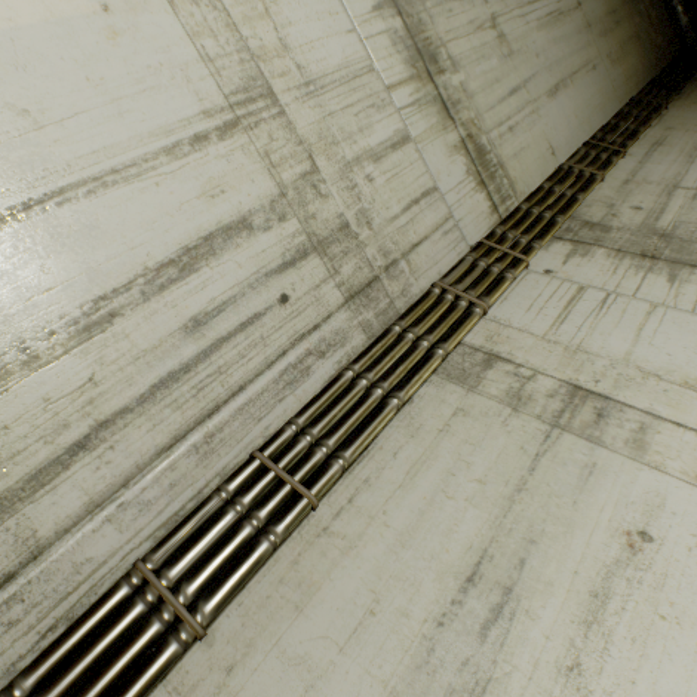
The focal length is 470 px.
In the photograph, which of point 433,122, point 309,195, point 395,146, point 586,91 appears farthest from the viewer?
point 586,91

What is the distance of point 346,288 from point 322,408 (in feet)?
2.17

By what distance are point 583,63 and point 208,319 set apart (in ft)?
15.2

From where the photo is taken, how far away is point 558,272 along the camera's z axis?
2.92 meters

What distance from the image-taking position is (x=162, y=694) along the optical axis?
1.33 meters

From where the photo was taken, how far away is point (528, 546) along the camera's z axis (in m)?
1.66

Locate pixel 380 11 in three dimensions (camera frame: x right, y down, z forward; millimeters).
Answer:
(178, -2033, 2905)

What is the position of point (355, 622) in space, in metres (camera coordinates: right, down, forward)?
(0.01, 0.85, 1.48)

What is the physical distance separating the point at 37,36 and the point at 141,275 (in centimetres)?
93

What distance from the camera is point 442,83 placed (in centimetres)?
320

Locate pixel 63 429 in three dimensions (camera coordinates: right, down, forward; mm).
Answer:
(-964, 274, 1508)

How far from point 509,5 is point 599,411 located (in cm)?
352

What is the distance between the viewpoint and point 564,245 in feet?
10.3

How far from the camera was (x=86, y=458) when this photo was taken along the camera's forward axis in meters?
1.54

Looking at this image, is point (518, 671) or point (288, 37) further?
point (288, 37)

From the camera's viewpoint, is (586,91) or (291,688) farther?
(586,91)

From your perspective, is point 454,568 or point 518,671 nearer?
point 518,671

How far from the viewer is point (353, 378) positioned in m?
2.21

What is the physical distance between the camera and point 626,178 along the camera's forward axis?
3860 millimetres

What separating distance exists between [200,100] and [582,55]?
4.17 m

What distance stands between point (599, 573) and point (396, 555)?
0.63 meters

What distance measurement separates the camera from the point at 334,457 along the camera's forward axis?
1.89 meters

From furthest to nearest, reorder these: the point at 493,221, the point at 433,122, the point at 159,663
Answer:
the point at 493,221, the point at 433,122, the point at 159,663
